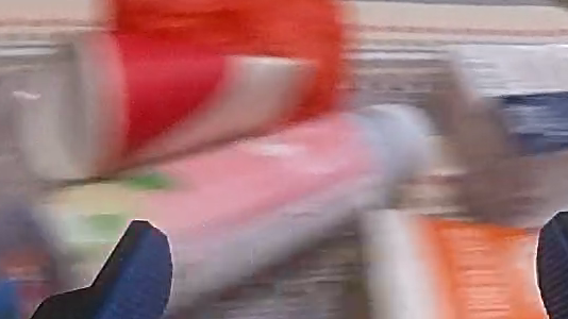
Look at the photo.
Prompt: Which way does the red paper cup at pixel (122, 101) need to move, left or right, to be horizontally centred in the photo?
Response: right

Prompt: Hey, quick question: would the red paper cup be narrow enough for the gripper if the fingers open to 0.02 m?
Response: no

